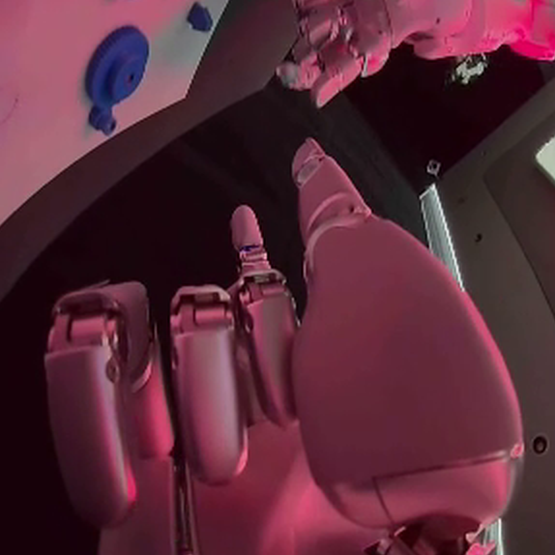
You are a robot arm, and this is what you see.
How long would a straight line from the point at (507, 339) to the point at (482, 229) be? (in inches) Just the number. 36.6
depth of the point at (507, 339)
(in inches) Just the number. 46.4
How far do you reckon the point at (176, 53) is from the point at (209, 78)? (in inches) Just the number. 5.8
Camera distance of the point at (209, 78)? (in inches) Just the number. 14.7
